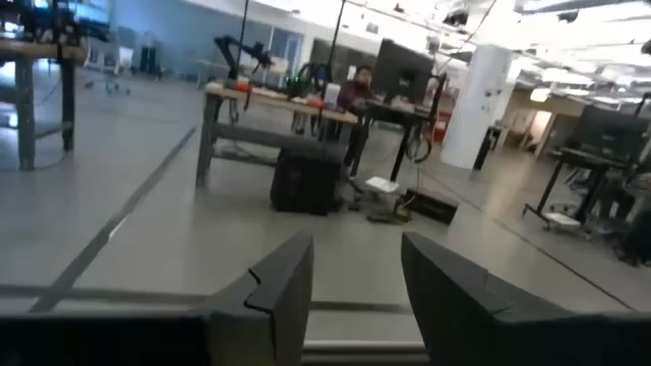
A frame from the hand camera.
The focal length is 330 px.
From the camera, how far is the spot at 75,200? Tell me briefly.
Answer:
In camera coordinates, the spot at 75,200 has a depth of 1.79 meters.
From the camera, how far is the spot at 395,235? Tell me briefly.
Answer:
In camera coordinates, the spot at 395,235 has a depth of 2.16 meters.
From the camera, how far is the spot at 565,52? Tell me briefly.
Answer:
In camera coordinates, the spot at 565,52 has a depth of 4.39 meters.
